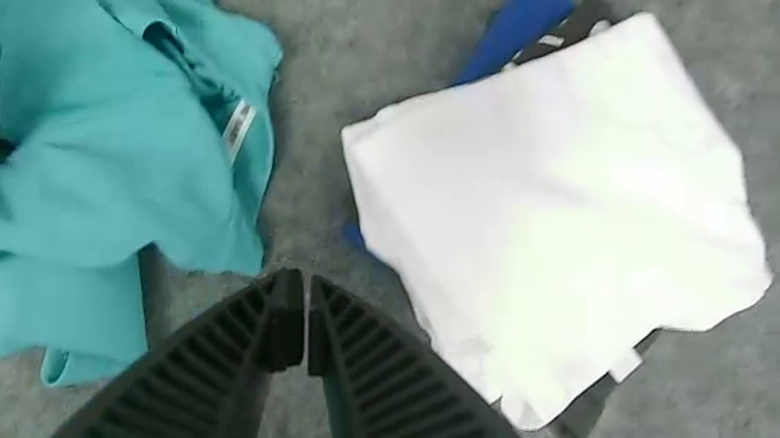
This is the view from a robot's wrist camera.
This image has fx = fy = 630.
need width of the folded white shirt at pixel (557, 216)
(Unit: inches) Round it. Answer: 7
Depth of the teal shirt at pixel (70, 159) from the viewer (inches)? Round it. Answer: 10
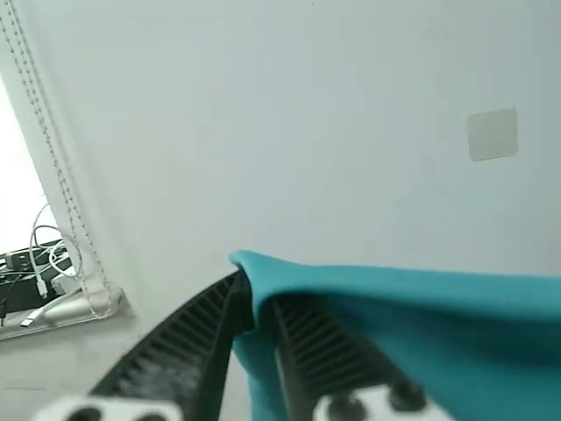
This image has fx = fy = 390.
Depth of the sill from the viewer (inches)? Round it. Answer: 24
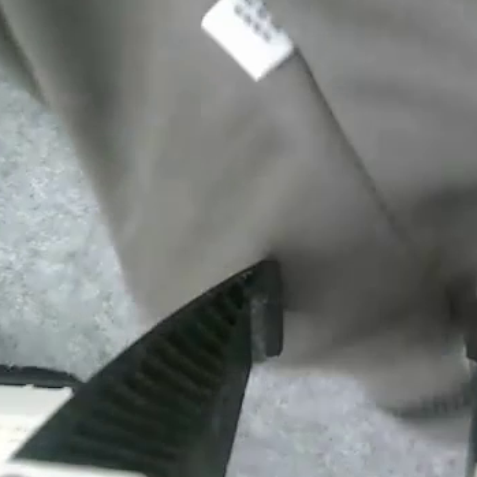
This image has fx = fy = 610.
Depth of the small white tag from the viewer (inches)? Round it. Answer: 6
